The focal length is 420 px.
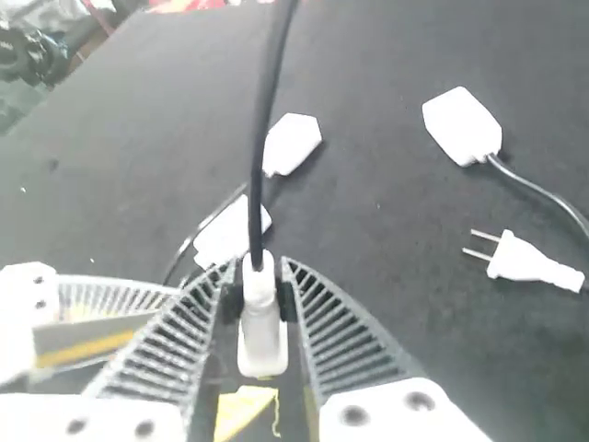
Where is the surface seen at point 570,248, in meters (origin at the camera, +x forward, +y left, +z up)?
(0.204, -0.137, -0.016)

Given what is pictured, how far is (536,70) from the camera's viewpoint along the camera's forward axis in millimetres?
283

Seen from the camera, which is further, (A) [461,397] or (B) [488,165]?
(B) [488,165]

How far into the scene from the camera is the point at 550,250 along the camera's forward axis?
0.678ft

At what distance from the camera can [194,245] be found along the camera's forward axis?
1.026 ft

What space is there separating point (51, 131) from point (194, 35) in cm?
23.1

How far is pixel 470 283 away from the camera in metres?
0.213

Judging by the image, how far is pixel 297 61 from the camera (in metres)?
0.418

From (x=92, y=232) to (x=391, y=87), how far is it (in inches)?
11.30

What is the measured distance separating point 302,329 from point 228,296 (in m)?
0.023

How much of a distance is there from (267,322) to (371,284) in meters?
0.127

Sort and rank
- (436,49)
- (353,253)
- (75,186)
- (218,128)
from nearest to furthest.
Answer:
(353,253) < (436,49) < (218,128) < (75,186)

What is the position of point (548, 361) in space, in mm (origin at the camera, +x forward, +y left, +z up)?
(180, -111, -63)

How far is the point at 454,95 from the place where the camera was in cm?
26.8

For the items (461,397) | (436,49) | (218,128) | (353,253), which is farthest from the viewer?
(218,128)

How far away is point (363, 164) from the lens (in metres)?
0.292

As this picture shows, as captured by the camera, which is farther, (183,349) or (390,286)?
(390,286)

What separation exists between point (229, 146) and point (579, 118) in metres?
0.259

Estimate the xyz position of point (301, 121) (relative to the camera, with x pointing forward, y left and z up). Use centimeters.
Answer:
(31.6, -0.9, 7.1)

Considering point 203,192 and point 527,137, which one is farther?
point 203,192

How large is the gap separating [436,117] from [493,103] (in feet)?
0.147

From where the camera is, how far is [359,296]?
233 millimetres

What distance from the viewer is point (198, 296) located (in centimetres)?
10.8
